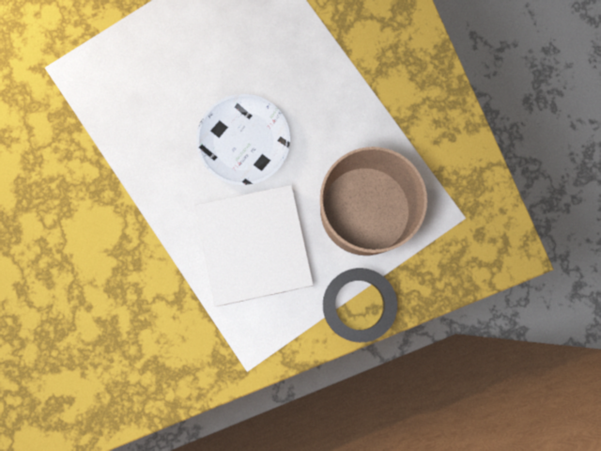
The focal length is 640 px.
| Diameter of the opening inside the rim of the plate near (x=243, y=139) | 14.1cm |
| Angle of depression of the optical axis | 82 degrees |
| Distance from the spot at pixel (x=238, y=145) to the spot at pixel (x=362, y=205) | 22.1cm |
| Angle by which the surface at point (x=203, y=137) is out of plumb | 60 degrees |
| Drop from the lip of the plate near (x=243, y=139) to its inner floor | 1.2cm |
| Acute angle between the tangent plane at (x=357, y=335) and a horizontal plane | 0 degrees |
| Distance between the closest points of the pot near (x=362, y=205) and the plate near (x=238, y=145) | 7.8cm |
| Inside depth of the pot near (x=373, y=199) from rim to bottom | 10.1cm |
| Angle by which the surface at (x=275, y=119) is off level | 28 degrees |
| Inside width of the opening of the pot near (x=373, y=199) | 14.6cm |
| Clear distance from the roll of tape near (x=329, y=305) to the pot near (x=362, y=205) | 2.0cm |
